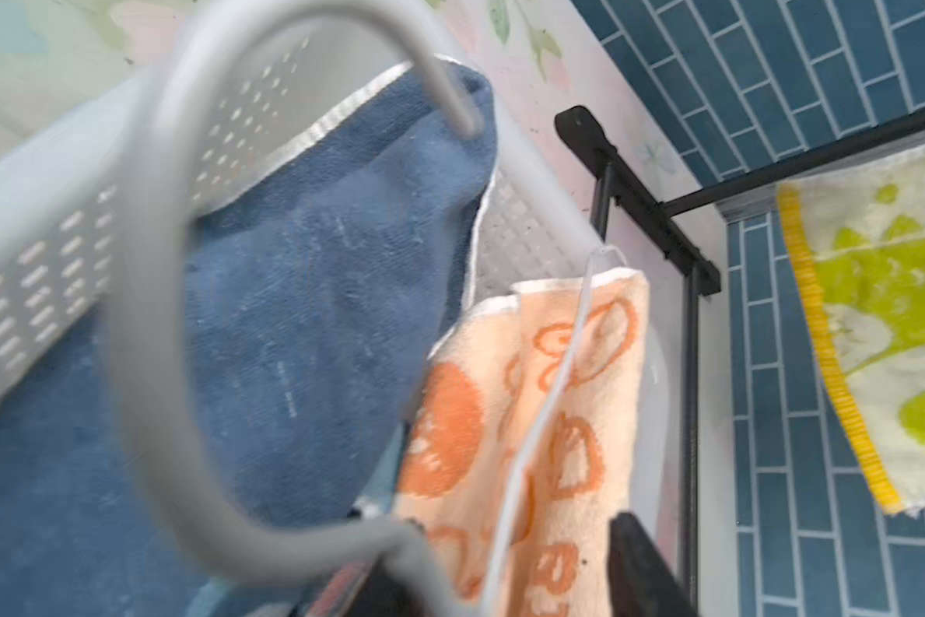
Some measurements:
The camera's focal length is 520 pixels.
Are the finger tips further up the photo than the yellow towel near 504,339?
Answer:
No.
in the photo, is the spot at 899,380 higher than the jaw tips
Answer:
Yes.
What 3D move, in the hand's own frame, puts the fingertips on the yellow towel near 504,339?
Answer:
Left: 0.1 centimetres, then down: 4.6 centimetres, then forward: 11.6 centimetres.
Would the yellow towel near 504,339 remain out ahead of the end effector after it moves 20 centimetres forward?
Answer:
No.
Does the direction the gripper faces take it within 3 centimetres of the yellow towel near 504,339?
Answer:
No.
